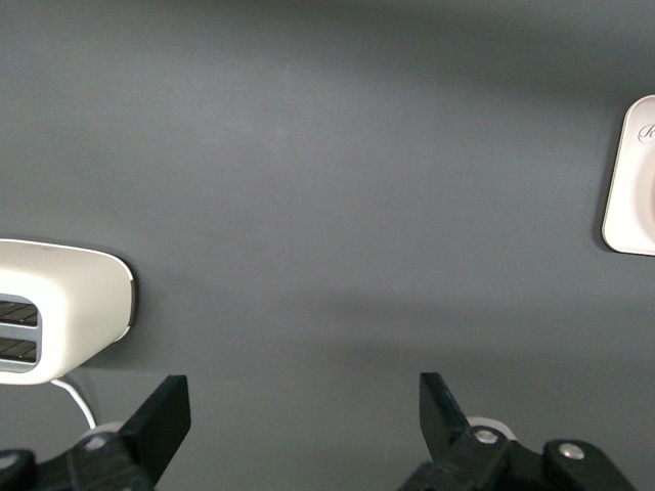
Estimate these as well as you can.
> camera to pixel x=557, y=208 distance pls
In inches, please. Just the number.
22.3
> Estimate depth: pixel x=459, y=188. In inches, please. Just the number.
22.1
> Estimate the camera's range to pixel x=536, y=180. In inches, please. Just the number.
22.0
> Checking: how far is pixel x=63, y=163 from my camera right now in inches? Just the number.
21.6
